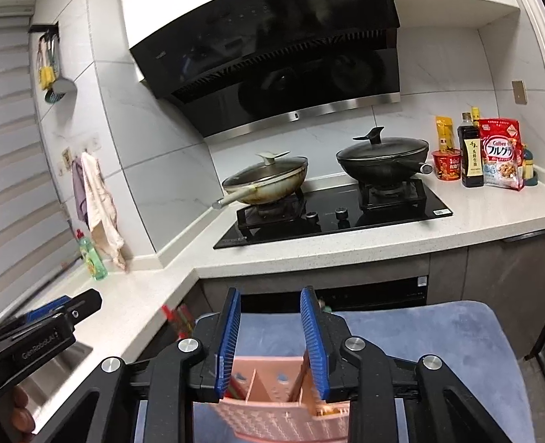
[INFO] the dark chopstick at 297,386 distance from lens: 0.263 m.
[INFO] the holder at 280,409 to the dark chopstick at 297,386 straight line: 0.052 m.
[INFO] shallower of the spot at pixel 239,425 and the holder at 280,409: The holder at 280,409.
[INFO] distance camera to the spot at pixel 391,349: 0.381 m.
